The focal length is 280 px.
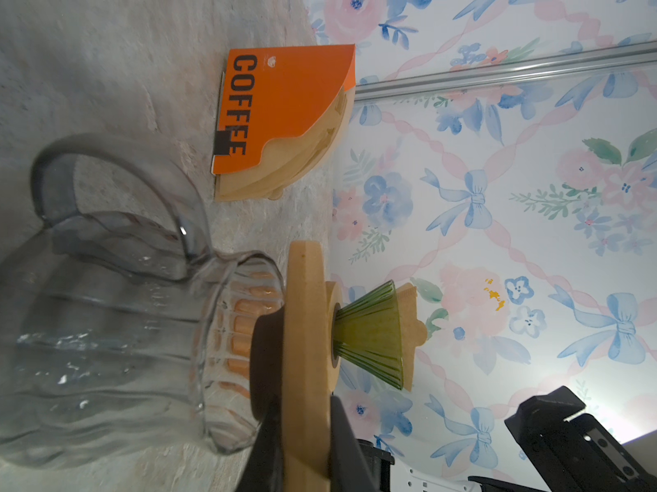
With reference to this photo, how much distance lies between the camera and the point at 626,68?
2.255 ft

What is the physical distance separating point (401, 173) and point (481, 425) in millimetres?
640

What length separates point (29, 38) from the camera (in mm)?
111

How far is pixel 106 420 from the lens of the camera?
0.289ft

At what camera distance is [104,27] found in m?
0.143

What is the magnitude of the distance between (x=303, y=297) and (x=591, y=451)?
32.4 cm

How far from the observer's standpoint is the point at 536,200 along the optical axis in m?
0.713

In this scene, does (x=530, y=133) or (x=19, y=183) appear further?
(x=530, y=133)

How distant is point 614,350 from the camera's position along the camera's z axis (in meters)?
0.659

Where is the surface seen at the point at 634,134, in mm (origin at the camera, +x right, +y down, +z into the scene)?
(685, -234, 679)

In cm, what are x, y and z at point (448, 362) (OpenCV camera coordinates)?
(30.8, 28.3, 73.3)

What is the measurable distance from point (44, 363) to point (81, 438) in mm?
29

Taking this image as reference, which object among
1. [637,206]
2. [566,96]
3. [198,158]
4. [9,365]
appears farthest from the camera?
[566,96]

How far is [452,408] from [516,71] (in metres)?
0.801

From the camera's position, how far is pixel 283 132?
9.04 inches

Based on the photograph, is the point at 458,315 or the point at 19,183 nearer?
the point at 19,183

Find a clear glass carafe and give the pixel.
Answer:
(93, 341)

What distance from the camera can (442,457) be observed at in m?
0.727

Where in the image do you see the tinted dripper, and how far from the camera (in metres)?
[370, 341], 0.243 metres
